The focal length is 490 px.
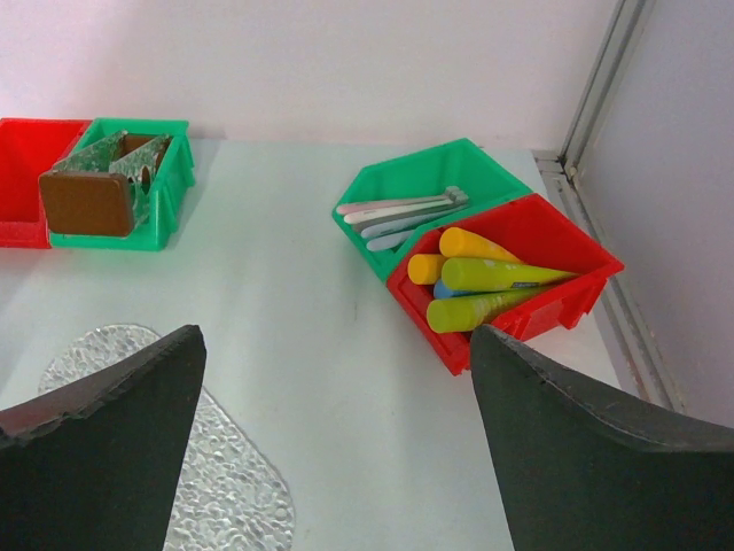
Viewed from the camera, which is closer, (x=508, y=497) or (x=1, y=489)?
(x=1, y=489)

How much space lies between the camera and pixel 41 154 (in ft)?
2.027

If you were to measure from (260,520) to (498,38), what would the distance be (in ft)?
2.005

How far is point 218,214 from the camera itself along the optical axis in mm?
603

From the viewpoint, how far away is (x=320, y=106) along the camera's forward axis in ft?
2.289

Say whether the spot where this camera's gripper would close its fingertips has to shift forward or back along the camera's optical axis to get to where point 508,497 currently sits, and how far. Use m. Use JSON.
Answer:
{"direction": "back", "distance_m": 0.029}

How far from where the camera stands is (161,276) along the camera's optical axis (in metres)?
0.528

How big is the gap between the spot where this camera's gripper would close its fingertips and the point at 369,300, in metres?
0.369

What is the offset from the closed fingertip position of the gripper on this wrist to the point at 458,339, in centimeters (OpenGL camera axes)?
(8.6, -3.6, -27.6)

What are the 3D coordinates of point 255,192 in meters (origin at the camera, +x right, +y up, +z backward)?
(-0.147, 0.108, -0.635)

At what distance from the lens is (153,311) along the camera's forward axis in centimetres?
49.2

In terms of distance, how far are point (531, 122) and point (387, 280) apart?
385mm

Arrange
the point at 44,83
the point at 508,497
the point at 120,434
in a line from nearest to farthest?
the point at 120,434, the point at 508,497, the point at 44,83

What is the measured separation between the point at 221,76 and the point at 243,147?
99 millimetres

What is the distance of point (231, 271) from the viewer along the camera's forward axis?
53.6cm

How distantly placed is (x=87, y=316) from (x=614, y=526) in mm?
522

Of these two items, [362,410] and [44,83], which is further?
[44,83]

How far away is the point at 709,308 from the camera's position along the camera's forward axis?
482mm

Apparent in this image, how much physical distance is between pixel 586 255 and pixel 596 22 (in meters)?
0.343

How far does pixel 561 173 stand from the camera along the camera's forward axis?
0.737 m

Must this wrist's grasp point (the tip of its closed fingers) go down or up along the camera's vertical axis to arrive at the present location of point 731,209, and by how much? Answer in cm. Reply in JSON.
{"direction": "up", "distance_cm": 7.7}

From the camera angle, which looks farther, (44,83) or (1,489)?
(44,83)

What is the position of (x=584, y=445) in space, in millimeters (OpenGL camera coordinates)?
(36, -28, -84)

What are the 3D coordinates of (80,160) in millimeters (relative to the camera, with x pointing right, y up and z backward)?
(-297, 119, -490)

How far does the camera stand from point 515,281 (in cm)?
44.8

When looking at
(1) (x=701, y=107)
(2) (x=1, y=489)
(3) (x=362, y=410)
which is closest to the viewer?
(2) (x=1, y=489)

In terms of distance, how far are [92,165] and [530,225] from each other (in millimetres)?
464
